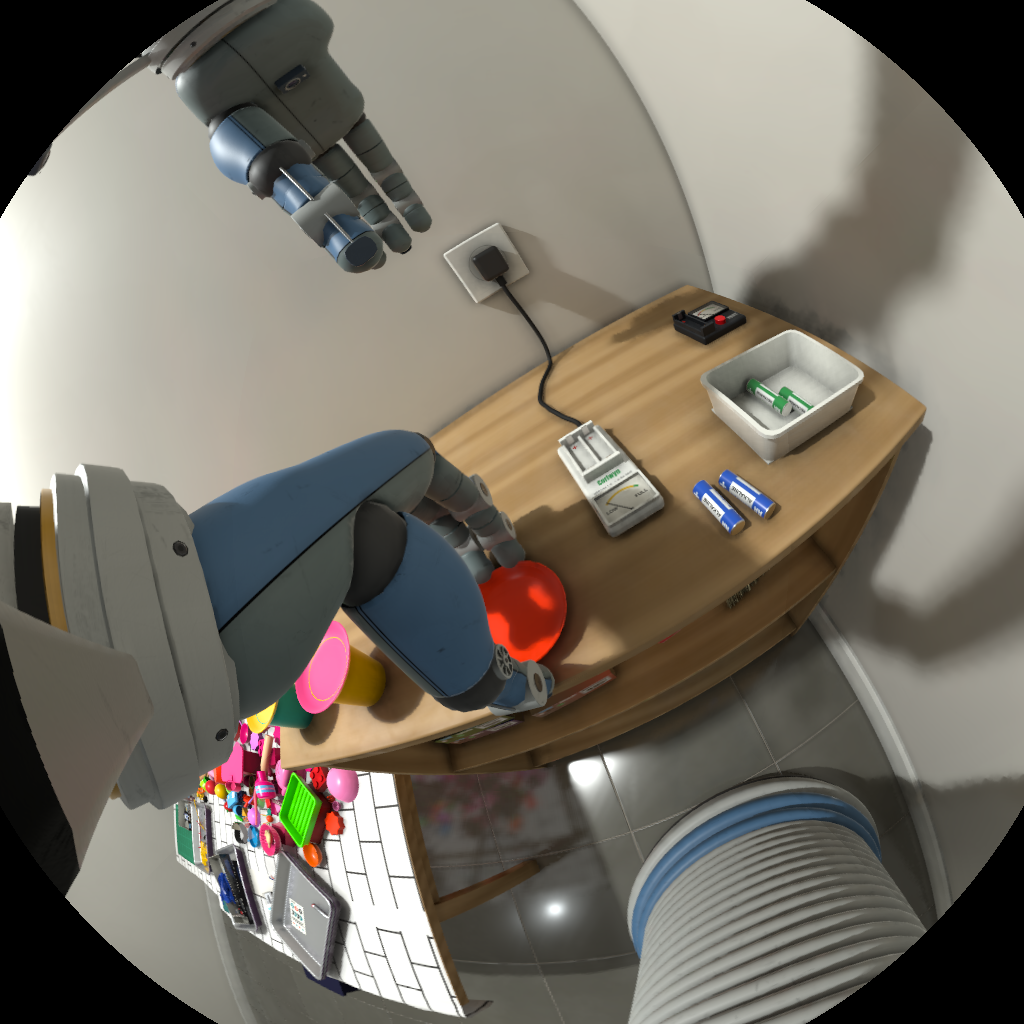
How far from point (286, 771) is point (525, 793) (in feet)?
2.155

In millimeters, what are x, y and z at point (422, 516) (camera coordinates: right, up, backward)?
(-66, -3, -256)

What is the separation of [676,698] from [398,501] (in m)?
0.860

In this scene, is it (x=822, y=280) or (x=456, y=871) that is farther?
(x=456, y=871)

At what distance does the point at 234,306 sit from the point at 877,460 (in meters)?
0.714

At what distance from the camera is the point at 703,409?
0.299 meters

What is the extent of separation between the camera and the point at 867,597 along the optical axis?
42.6cm

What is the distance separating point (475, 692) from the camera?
13.5 cm

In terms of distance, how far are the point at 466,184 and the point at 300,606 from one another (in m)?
0.484

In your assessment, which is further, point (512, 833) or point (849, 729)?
point (512, 833)

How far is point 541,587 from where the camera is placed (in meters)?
0.273

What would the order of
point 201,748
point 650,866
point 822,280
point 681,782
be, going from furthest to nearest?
point 681,782, point 650,866, point 822,280, point 201,748

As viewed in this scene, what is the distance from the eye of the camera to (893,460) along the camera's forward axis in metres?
0.216

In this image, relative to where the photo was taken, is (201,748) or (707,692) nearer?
(201,748)

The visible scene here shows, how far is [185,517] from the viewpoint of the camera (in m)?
0.063

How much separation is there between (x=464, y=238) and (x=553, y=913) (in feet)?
4.847

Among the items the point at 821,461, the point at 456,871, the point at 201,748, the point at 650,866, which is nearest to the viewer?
the point at 201,748

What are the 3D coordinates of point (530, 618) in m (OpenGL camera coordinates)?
(0.014, -0.081, -0.263)

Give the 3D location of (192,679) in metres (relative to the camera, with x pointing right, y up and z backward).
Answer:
(-0.062, -0.033, -0.044)

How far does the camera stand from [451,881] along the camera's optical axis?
68.3 centimetres

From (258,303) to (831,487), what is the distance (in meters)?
0.642

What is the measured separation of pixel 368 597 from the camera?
10.9 cm

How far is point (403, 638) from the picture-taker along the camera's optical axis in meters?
0.115
